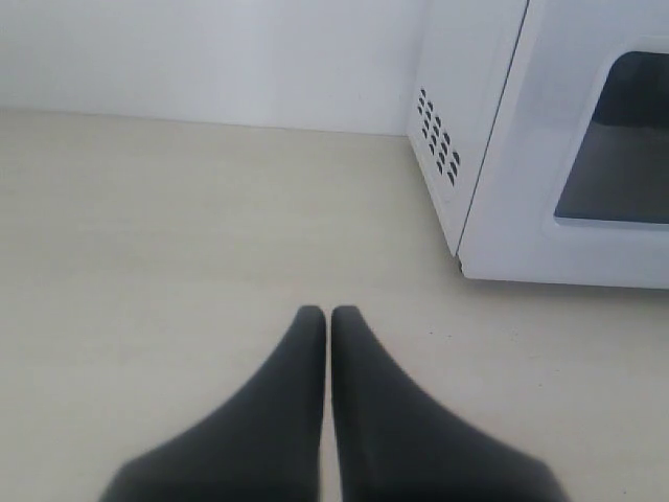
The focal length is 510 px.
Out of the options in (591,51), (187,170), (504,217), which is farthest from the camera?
(187,170)

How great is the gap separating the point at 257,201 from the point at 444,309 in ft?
0.74

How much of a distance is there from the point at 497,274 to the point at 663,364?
13.2 cm

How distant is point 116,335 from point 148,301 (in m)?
0.04

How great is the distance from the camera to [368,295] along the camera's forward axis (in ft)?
1.39

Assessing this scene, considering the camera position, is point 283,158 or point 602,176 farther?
point 283,158

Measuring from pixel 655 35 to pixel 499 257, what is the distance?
0.596 ft

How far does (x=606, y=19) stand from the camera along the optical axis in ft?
1.00

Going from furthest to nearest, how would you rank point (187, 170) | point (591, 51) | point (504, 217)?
point (187, 170) → point (504, 217) → point (591, 51)

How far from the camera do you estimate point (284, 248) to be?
1.535ft

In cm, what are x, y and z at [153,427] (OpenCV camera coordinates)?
(-10.7, 11.9, 31.0)

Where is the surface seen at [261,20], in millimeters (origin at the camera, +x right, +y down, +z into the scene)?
(-82, -240, 599)

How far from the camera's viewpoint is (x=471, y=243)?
40.6cm

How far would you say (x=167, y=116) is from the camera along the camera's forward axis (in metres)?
0.67

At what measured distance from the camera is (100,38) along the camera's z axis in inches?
24.07

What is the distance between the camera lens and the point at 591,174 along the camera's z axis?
1.216 ft

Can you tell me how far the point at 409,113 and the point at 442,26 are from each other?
0.16m

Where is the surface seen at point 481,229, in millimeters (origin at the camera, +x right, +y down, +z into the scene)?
(114, 1, 396)

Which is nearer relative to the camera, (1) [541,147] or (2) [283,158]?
(1) [541,147]

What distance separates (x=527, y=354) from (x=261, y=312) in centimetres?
20.1

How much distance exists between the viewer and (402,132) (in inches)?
27.14

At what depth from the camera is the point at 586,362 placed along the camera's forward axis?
0.38 metres
